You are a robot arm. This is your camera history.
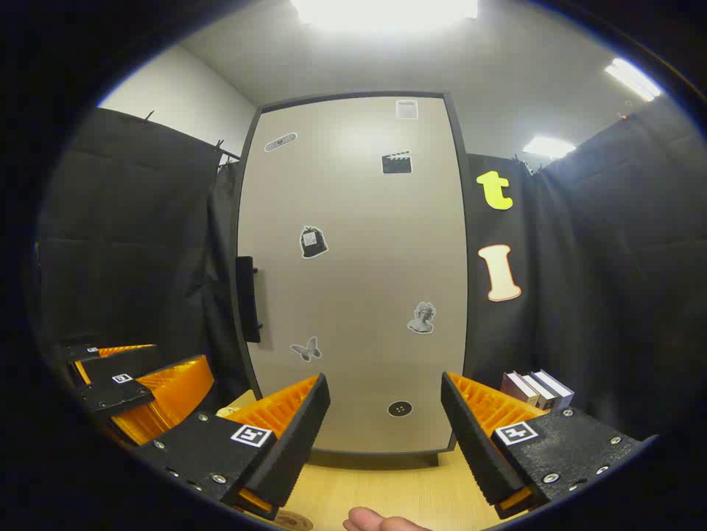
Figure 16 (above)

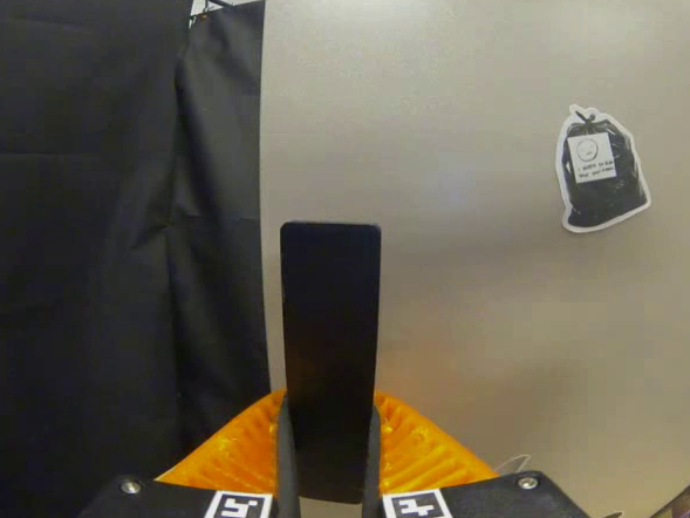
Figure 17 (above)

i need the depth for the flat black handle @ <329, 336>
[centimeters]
11.8

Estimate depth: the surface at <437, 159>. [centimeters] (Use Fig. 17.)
14.1

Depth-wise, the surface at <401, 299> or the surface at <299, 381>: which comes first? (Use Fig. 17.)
surface at <299, 381>

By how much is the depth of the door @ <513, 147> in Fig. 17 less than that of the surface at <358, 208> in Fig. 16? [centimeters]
20.1

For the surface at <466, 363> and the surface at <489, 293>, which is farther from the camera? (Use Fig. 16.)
surface at <489, 293>

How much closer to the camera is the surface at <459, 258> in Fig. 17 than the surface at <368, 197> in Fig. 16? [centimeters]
18.3

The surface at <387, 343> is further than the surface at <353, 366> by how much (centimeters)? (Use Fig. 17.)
4.4

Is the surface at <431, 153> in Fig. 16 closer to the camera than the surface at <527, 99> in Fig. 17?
nope

